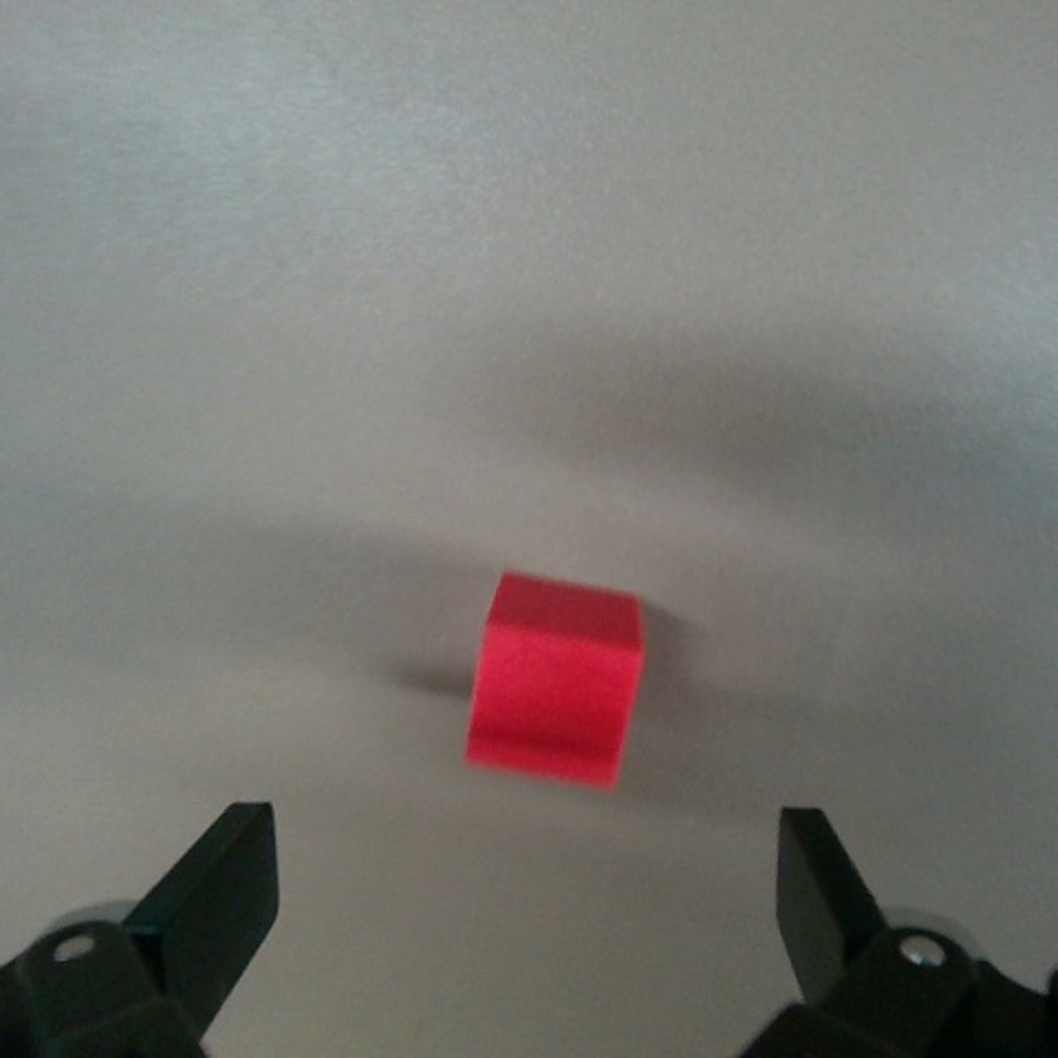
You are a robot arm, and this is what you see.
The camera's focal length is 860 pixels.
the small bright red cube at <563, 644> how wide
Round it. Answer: About 3 centimeters
